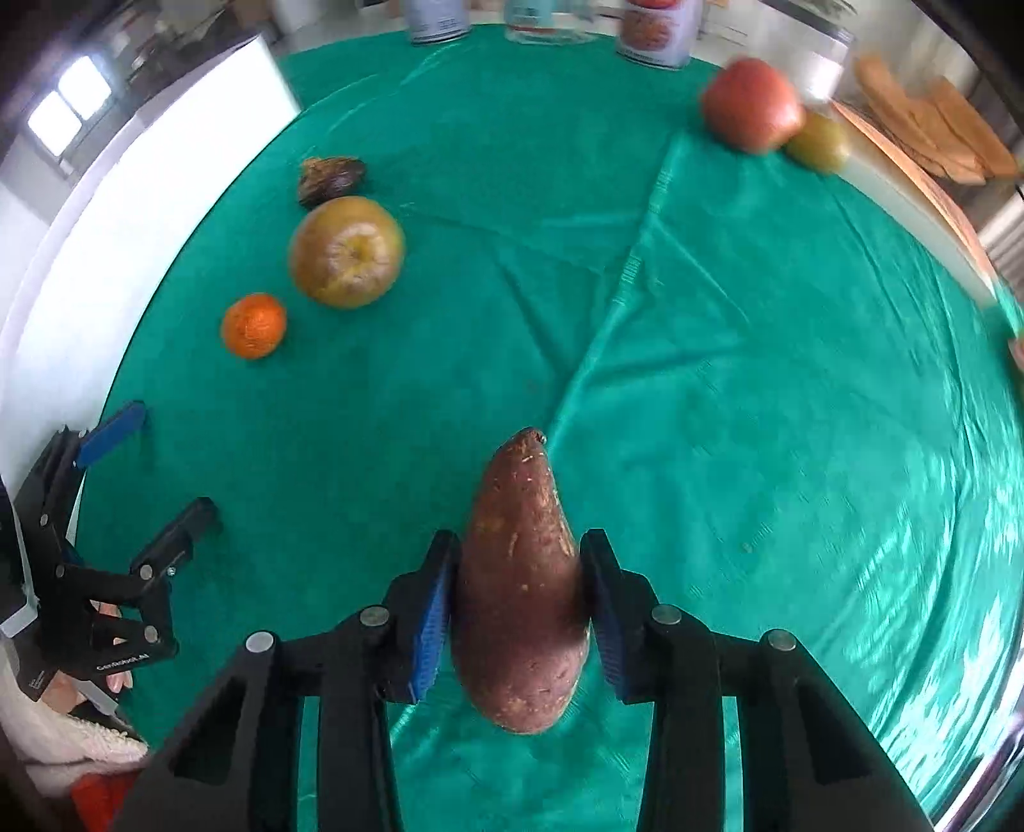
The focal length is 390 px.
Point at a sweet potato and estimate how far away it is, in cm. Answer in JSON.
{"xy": [520, 637], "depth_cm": 8.6}
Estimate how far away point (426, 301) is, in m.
0.15
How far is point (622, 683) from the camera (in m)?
0.06
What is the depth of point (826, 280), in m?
0.14
